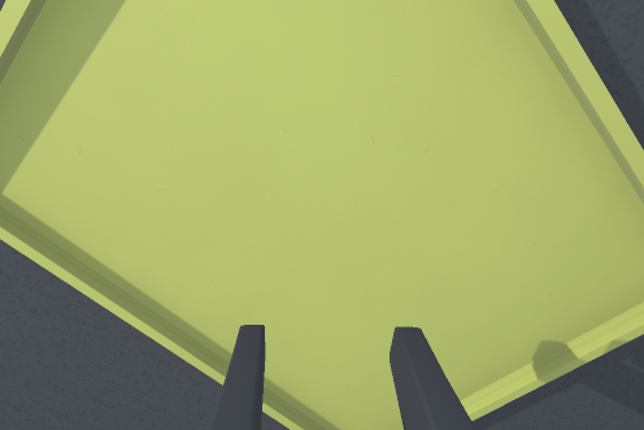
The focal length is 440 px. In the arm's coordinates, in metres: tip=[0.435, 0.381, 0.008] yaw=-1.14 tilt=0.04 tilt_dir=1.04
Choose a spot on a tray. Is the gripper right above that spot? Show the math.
Tray: at (321, 178)
Spot straight below the gripper: (321, 232)
Gap right in the image ≈ -0.001 m
Gap up in the image ≈ 0.020 m
Image right, in the arm's axes = (cos(yaw), sin(yaw)) = (cos(-1.14), sin(-1.14)) = (0.418, -0.909)
Image up, in the arm's axes = (-sin(yaw), cos(yaw)) = (0.909, 0.418)
Move = gap right × image right + gap up × image up = -0.001 × (0.418, -0.909) + 0.020 × (0.909, 0.418) = (0.018, 0.009) m
New position = tip + move = (0.435, 0.381) + (0.018, 0.009) = (0.453, 0.390) m
Distance to move = √(0.018² + 0.009²) = 0.02012 m
Lined up (within 0.02 m)? 0.02012 ≥ 0.02, so no
